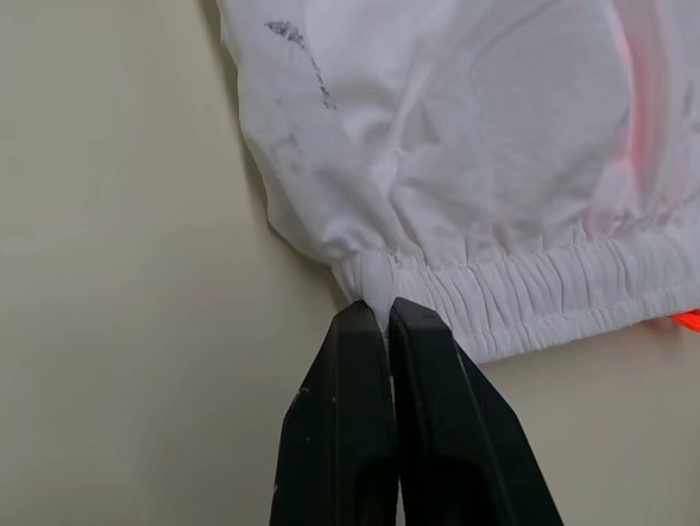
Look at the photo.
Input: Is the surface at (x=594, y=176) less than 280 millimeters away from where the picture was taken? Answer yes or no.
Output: yes
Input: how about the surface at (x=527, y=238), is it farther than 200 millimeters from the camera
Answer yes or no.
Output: no
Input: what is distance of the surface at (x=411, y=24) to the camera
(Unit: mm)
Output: 115
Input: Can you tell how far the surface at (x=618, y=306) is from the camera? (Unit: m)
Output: 0.125
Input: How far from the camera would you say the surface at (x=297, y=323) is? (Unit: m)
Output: 0.107
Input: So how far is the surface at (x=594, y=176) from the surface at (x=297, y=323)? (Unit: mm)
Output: 88
